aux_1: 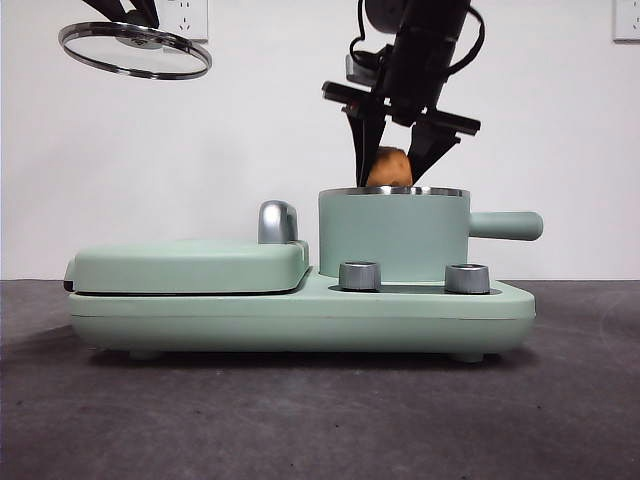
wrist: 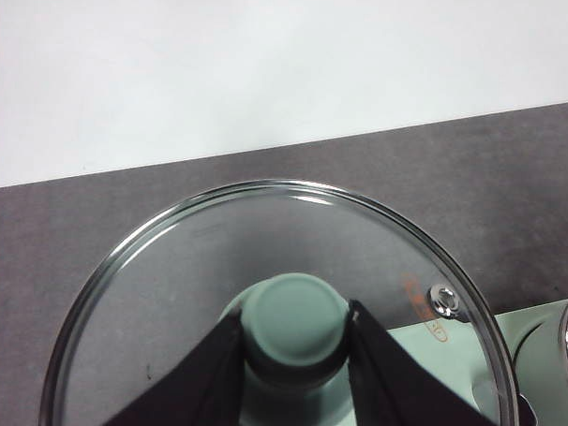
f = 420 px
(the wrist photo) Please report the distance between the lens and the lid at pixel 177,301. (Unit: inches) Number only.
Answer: 6.8
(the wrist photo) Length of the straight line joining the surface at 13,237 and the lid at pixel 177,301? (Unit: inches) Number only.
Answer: 17.9
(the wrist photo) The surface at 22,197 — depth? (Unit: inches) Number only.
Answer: 22.0
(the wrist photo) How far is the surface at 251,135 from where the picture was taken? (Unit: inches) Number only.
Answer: 23.1
